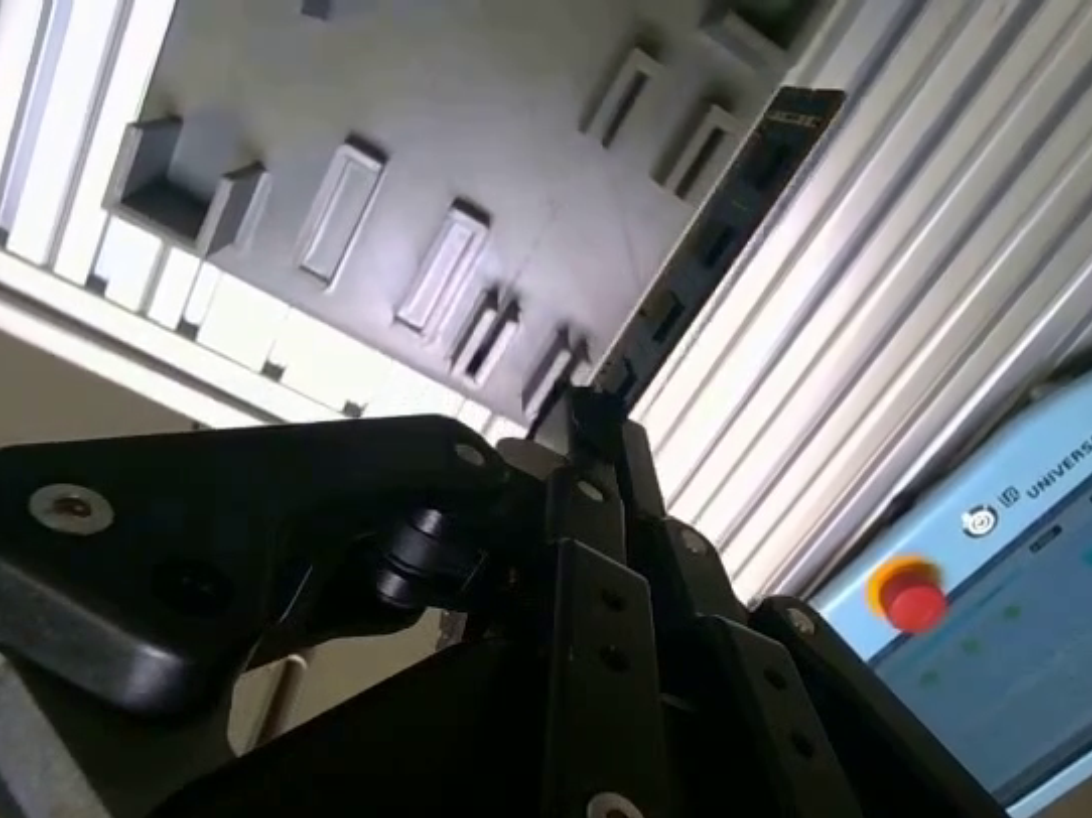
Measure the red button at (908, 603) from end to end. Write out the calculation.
True span ≈ 2.8 cm
Endpoints: (886, 615), (940, 588)
Apparent span = √((940 − 886)² + (615 − 588)²) = 60 px
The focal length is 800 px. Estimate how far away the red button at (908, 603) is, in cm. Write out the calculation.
Distance = focal length × true span / apparent span = 800 × 2.8 / 60 = 37.3 cm
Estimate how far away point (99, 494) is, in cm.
7.4
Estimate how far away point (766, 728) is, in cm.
8.2
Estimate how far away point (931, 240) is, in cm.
35.0
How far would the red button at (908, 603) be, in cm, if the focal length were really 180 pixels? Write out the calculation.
Distance = focal length × true span / apparent span = 180 × 2.8 / 60 = 8.4 cm
